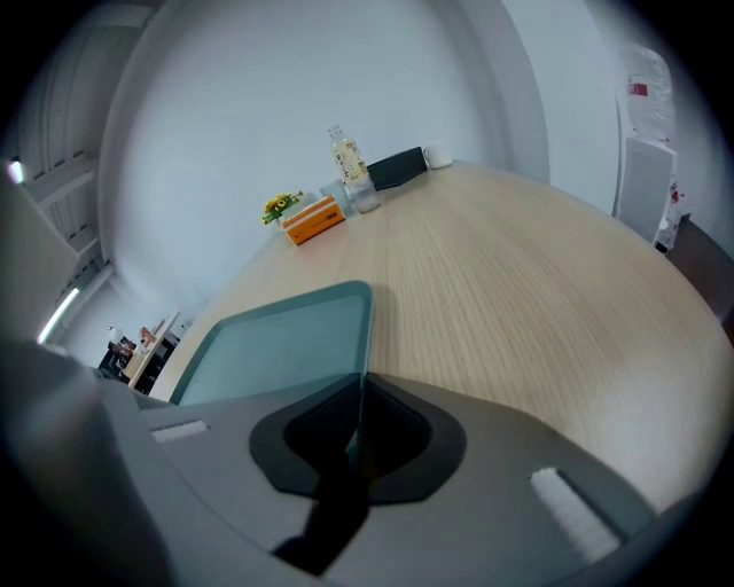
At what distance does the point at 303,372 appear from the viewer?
0.452ft

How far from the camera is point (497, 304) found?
0.364ft

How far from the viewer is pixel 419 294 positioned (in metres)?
0.152

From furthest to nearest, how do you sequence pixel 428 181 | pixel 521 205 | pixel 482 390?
pixel 428 181 > pixel 521 205 > pixel 482 390

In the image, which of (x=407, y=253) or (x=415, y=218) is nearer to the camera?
(x=407, y=253)

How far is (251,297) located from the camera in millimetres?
308

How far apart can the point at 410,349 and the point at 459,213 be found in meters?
0.223

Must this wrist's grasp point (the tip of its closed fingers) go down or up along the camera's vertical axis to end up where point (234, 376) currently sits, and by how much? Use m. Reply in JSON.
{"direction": "down", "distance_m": 0.043}

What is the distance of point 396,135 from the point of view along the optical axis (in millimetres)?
598

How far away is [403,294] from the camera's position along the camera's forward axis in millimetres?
161

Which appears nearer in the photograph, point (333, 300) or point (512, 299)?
point (512, 299)

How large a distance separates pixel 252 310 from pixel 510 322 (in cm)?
29.0

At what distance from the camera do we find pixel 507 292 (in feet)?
0.370

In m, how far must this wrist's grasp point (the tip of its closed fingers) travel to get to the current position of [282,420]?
0.057

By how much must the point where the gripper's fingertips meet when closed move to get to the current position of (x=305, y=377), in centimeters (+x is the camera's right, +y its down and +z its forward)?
(-4.6, 2.0, 2.7)

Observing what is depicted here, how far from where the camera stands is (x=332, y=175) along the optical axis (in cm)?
73.7

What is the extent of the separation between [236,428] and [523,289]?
0.929 ft

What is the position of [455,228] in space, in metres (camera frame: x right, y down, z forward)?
(0.115, -0.082, 0.205)

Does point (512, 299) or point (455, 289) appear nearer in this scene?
point (512, 299)

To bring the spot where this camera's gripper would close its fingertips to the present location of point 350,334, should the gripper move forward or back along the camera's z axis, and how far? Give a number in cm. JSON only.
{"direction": "forward", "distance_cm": 4.0}

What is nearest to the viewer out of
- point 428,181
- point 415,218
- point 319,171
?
point 415,218

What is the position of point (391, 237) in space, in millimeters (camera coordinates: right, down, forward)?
(36, -82, 256)

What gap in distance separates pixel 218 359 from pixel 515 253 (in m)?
0.375

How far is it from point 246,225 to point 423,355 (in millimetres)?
1226

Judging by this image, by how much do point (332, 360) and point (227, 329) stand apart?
0.722 ft

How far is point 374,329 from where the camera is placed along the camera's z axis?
0.144m

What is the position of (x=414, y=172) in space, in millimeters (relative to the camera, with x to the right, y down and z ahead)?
(177, -450, 569)
